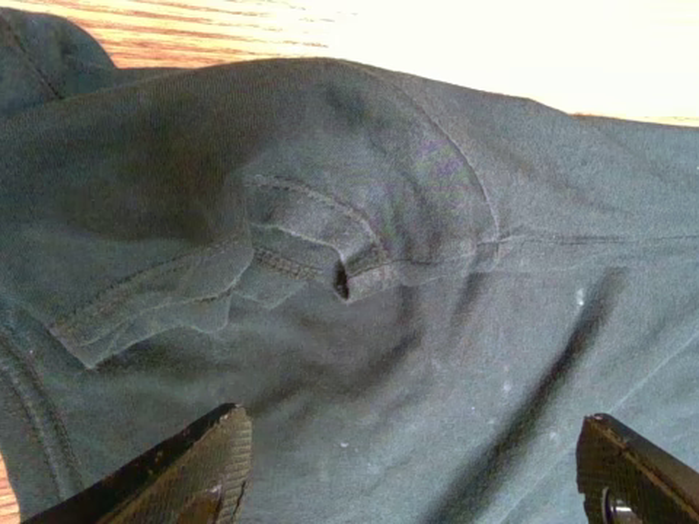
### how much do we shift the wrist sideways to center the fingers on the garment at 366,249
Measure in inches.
Left: 0.7in

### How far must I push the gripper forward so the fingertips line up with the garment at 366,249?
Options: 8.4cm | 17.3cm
8.4cm

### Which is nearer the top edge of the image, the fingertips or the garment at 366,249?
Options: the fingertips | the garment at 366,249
the garment at 366,249

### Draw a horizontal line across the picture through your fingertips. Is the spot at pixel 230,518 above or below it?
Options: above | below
below

